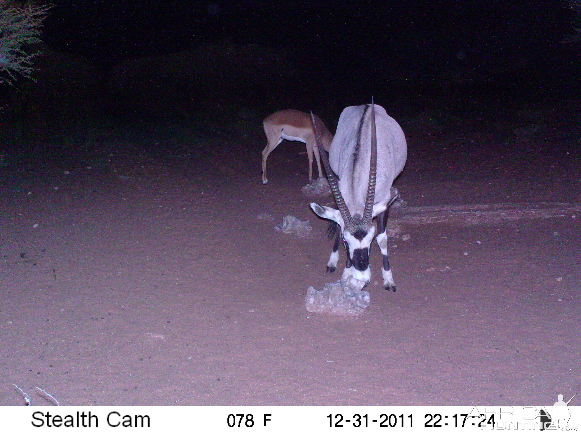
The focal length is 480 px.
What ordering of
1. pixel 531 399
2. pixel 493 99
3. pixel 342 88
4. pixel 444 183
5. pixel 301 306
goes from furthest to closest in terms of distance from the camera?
pixel 342 88, pixel 493 99, pixel 444 183, pixel 301 306, pixel 531 399

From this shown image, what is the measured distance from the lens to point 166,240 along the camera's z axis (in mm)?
6109

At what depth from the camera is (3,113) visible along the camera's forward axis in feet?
45.5

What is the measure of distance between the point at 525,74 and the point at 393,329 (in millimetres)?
19522

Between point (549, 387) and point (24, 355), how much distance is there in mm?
3941

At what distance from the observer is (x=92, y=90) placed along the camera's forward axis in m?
19.3

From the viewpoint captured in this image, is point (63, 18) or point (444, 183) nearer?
point (444, 183)

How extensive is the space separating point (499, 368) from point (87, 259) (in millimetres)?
4338

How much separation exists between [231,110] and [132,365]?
12908 millimetres

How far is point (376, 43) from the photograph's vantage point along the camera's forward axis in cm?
2416

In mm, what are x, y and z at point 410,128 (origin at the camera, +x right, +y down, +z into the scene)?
(3220, -2414, 13023)

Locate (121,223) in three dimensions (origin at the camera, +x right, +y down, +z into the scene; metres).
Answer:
(-2.30, 0.08, 6.59)

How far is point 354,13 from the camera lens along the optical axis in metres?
23.9

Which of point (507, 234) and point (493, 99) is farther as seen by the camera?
point (493, 99)

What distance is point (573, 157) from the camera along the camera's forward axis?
929 cm

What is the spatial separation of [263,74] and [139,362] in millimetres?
20503

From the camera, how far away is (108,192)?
7.79m

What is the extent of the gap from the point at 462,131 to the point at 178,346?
1027 centimetres

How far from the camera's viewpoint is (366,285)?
15.1 feet

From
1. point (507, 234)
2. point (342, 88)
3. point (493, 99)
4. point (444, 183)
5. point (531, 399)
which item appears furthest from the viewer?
point (342, 88)

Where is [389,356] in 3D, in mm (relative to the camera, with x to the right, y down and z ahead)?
(799, 1122, 3908)

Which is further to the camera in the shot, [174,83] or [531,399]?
[174,83]

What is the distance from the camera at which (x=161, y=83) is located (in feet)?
67.8
